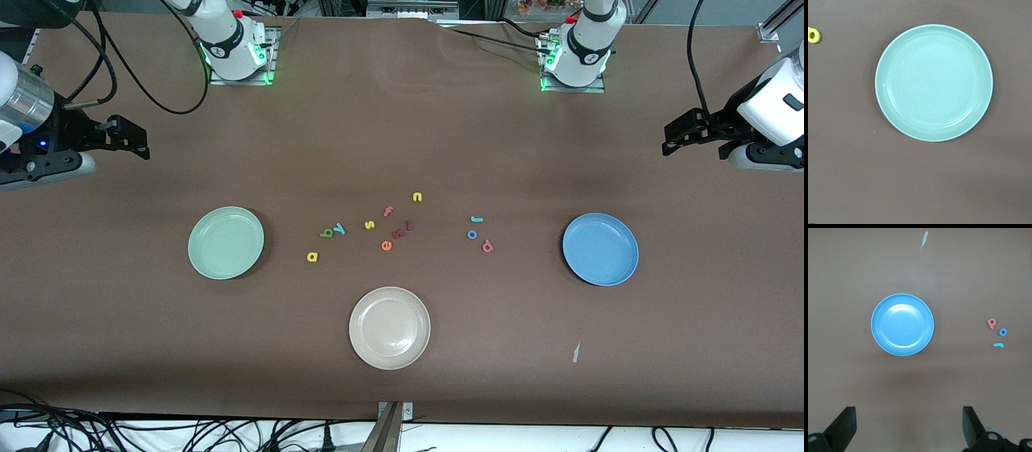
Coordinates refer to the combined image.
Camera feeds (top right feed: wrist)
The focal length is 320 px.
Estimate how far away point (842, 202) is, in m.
0.620
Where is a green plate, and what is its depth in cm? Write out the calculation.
Location: (935, 83)
Edge pixels: (875, 82), (993, 82)
Apparent span = 993 − 875 = 118 px
Real span ≈ 20.1 cm
Depth = focal length × real span ÷ apparent span = 320 × 20.1 ÷ 118 = 54.5 cm
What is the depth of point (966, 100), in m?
0.561
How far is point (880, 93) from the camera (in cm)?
54.9
